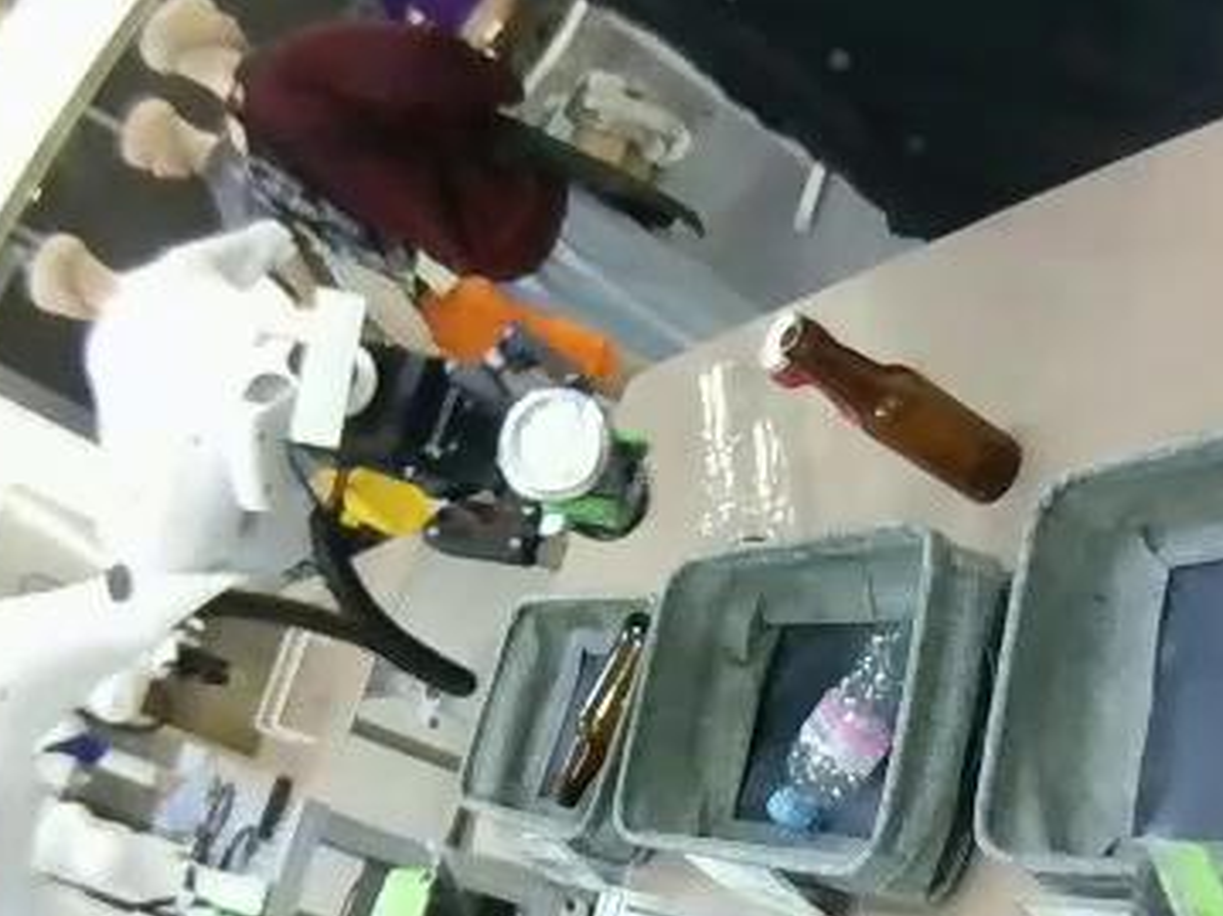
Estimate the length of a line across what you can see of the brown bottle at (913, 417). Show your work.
Physical size ≈ 19.5 cm
Edges: (772, 330), (1013, 478)
Size in the image = √((1013 - 772)² + (478 - 330)²) = 283 px
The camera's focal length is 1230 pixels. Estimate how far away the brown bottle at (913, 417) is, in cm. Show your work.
Distance from the camera = focal length × physical size / size in the image = 1230 × 19.5 / 283 = 84.8 cm
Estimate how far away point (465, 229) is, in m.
2.31
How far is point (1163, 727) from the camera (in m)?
0.65
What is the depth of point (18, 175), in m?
5.29
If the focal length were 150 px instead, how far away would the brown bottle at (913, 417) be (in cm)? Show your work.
Distance from the camera = focal length × physical size / size in the image = 150 × 19.5 / 283 = 10.3 cm
